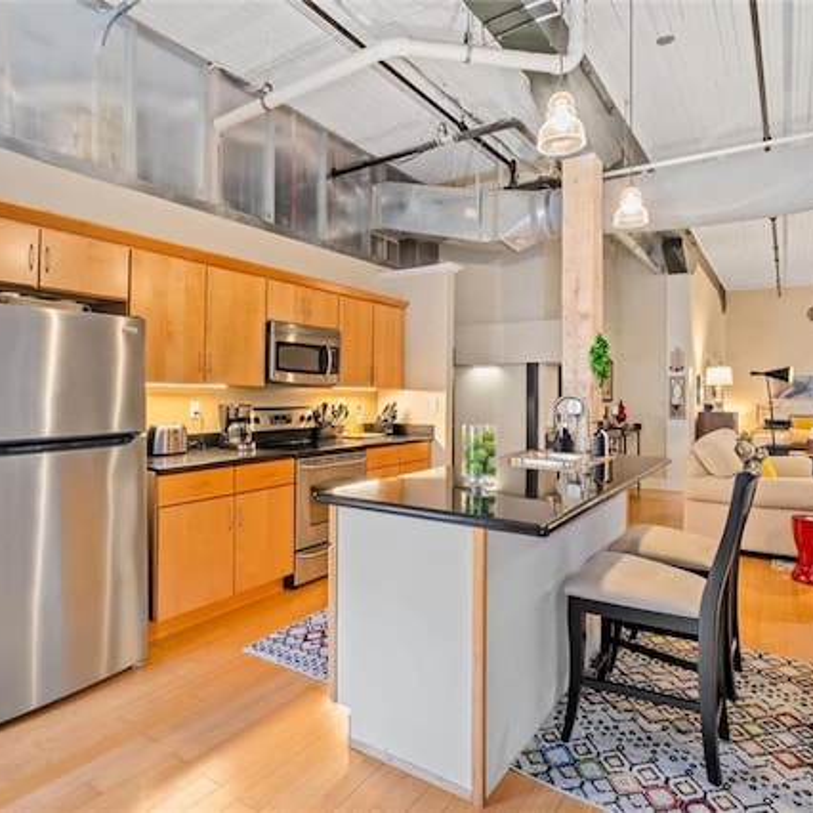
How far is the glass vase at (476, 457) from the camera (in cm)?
232.8
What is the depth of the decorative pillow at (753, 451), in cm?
483.2
